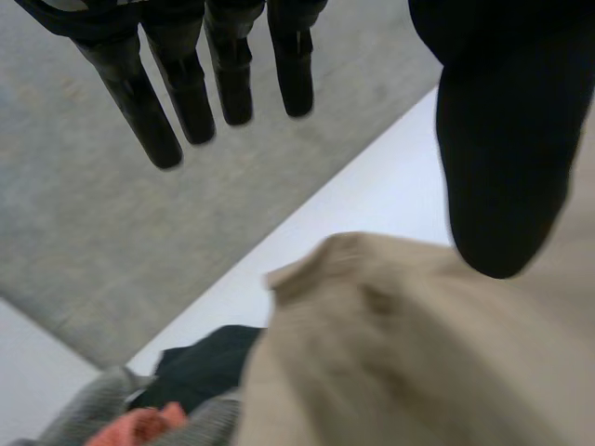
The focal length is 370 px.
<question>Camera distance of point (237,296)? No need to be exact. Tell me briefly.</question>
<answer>Looks like 62 cm.</answer>
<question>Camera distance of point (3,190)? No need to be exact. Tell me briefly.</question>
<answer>Looks like 58 cm.</answer>
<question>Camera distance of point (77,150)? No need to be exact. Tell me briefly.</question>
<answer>Looks like 60 cm.</answer>
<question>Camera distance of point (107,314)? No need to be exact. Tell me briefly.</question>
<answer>Looks like 67 cm.</answer>
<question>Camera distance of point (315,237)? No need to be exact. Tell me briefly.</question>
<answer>Looks like 61 cm.</answer>
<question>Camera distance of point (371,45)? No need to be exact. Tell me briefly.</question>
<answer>Looks like 74 cm.</answer>
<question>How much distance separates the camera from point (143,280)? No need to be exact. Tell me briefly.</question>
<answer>Its depth is about 68 cm.</answer>
